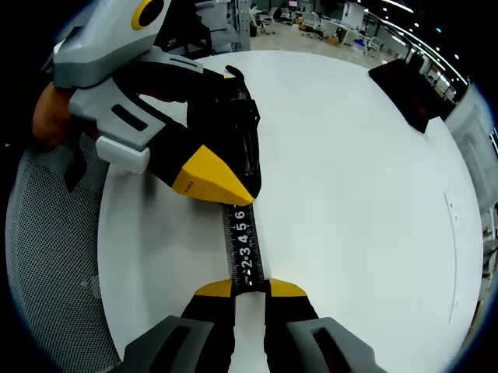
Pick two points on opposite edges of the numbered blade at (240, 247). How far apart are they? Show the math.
Physical size ≈ 2.3 cm
Edge pixels: (227, 250), (259, 245)
Size in the image = √((259 - 227)² + (250 - 245)²) = 32 px
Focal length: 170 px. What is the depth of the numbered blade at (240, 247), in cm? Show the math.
Distance from the camera = focal length × physical size / size in the image = 170 × 2.3 / 32 = 12.2 cm
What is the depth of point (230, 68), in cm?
25.4
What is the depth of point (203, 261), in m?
0.13
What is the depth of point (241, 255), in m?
0.11
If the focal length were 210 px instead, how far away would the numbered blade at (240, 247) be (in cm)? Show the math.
Distance from the camera = focal length × physical size / size in the image = 210 × 2.3 / 32 = 15.1 cm
